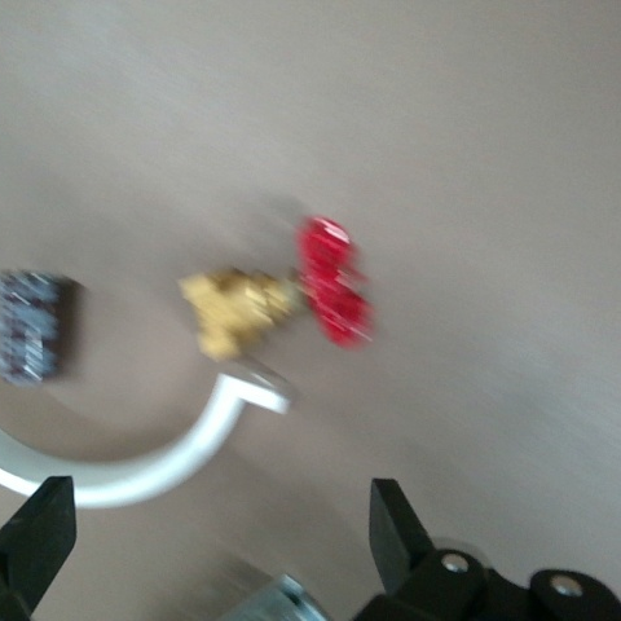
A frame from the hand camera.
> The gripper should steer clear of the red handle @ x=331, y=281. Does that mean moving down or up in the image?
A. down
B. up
A
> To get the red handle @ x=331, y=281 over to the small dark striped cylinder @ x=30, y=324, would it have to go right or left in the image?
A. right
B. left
B
